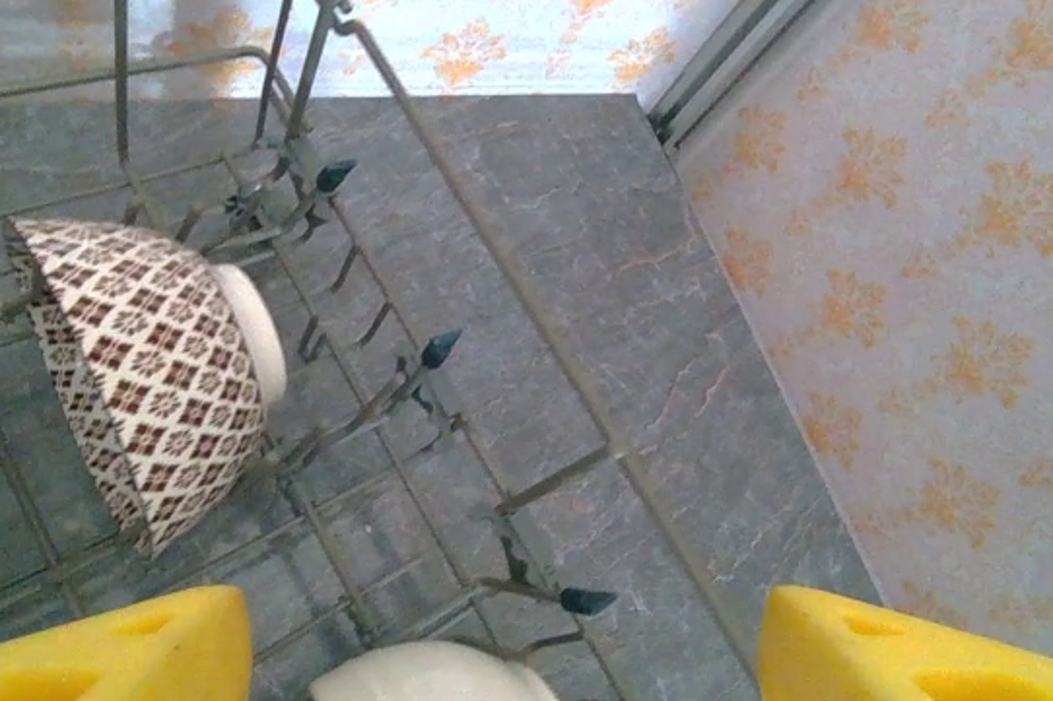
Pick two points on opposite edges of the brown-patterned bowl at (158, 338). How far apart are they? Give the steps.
Actual size ≈ 9.0 cm
Opposite edges: (111, 224), (220, 498)
Apparent size = √((220 - 111)² + (498 - 224)²) = 295 px
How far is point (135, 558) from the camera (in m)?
0.31
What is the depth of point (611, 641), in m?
0.38
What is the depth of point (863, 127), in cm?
49.2
